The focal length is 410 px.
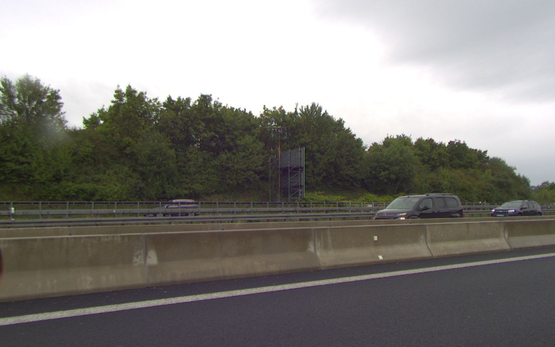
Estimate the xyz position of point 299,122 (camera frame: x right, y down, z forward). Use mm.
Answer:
(3044, -6780, 58609)

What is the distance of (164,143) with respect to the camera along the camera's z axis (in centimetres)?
4386

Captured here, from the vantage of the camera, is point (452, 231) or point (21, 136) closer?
point (452, 231)

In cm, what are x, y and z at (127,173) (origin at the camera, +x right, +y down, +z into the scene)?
(-1606, -6, 4306)

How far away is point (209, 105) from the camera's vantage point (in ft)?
170

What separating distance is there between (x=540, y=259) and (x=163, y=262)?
8579 mm

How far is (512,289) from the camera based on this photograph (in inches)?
271

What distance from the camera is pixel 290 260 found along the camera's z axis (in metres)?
7.93

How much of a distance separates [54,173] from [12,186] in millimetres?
3813

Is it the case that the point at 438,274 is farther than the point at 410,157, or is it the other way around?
the point at 410,157

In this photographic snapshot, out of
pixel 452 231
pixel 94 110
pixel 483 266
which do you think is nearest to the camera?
pixel 483 266

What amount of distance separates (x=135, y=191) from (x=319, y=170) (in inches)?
1082

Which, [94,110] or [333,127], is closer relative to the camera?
[94,110]

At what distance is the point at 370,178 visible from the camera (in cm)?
6483

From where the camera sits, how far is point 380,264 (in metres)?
8.56

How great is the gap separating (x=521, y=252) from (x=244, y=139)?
41.1 m

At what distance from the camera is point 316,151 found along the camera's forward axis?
185 feet

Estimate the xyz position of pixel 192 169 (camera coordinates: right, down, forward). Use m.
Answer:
(-10.06, -0.48, 47.79)

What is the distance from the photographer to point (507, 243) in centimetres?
1225

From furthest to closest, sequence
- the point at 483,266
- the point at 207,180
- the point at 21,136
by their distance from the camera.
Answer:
the point at 207,180 → the point at 21,136 → the point at 483,266

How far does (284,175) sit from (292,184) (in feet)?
7.78

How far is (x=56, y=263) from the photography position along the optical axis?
5671mm

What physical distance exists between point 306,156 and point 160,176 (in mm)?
22794
